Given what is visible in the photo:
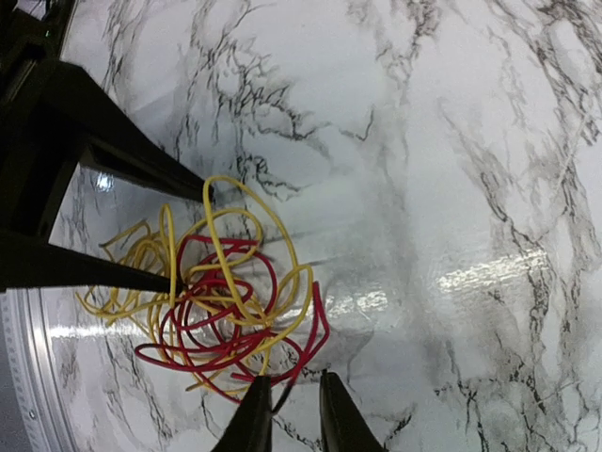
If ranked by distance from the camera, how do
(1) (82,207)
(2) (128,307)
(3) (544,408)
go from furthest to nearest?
(1) (82,207) → (2) (128,307) → (3) (544,408)

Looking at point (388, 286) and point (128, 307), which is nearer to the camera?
point (388, 286)

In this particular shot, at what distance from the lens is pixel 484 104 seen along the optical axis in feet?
0.374

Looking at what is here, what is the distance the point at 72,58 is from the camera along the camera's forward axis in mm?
235

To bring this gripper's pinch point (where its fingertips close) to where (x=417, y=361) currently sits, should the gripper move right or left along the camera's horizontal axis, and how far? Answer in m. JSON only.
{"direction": "right", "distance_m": 0.047}

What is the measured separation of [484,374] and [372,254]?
68 mm

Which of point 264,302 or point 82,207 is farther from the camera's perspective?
point 82,207

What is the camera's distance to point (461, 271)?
0.366 ft

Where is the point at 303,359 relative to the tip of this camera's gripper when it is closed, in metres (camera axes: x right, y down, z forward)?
(0.003, 0.005, 0.033)

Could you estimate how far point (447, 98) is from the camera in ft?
0.394

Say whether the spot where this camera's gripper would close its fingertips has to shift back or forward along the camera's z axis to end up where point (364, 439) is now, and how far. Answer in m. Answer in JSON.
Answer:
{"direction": "back", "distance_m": 0.035}

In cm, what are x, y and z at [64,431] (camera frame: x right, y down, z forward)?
(-19.5, 17.7, 18.8)

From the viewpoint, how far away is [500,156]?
0.362 ft

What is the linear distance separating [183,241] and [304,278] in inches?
2.46

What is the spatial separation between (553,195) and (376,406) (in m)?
0.112

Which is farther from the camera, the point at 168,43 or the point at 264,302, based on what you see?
the point at 168,43

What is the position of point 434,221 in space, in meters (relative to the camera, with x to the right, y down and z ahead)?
(0.054, -0.001, 0.118)

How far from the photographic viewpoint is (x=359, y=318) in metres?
0.123

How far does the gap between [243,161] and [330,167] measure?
0.139 feet

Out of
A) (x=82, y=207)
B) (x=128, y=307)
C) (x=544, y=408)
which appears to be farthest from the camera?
(x=82, y=207)

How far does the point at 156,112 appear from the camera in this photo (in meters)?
0.176

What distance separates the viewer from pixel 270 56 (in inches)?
6.01

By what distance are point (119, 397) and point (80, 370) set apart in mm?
45

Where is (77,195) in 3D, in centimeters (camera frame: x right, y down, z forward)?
(-15.4, -2.0, 19.6)

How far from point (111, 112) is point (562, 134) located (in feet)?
0.588

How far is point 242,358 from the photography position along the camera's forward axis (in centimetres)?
12.9

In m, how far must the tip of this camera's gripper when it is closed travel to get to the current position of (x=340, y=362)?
0.035
